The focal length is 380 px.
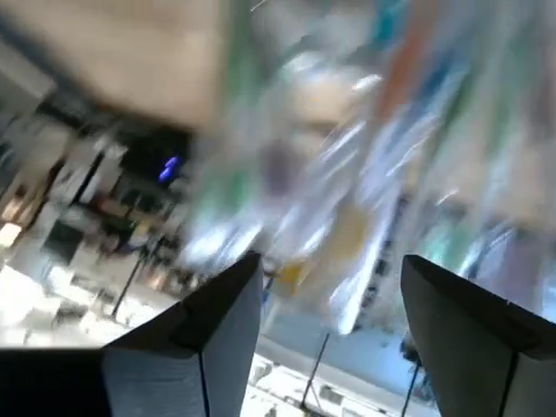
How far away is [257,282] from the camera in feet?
0.286

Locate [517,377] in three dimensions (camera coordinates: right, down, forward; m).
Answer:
(0.038, 0.026, 0.056)

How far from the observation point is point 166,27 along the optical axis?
358mm

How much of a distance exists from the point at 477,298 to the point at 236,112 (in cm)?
15.6

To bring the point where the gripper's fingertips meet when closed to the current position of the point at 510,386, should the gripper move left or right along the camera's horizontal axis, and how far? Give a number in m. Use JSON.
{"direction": "right", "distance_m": 0.020}

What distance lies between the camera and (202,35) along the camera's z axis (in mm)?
347

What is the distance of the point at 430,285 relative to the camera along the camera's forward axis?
0.084 metres

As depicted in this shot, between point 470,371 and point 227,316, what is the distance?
0.047m

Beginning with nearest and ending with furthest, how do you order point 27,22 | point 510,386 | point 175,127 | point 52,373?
point 52,373
point 510,386
point 27,22
point 175,127

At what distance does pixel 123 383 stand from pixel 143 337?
2.6cm

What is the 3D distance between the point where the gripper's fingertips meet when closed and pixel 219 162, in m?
0.113

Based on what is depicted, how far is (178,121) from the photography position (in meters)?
0.585

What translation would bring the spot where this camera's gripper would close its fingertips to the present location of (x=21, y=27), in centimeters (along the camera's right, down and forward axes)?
(-33.3, -24.4, 37.5)

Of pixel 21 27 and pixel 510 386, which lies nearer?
pixel 510 386

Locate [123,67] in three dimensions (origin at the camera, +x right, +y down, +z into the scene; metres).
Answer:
(-0.189, -0.173, 0.473)

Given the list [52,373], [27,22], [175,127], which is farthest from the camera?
[175,127]

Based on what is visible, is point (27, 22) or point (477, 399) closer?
point (477, 399)

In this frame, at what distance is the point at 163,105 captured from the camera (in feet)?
1.787

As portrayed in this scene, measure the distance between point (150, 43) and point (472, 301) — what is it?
16.14 inches

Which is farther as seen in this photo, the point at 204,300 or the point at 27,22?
the point at 27,22

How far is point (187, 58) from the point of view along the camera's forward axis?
396 millimetres

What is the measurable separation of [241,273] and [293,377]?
8.325ft

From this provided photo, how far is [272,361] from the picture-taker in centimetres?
242.9

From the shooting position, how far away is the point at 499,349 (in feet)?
0.196

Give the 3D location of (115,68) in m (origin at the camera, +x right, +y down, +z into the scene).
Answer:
(-0.204, -0.176, 0.486)

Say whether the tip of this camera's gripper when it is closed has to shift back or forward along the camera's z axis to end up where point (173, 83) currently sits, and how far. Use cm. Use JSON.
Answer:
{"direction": "forward", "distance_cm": 35.6}
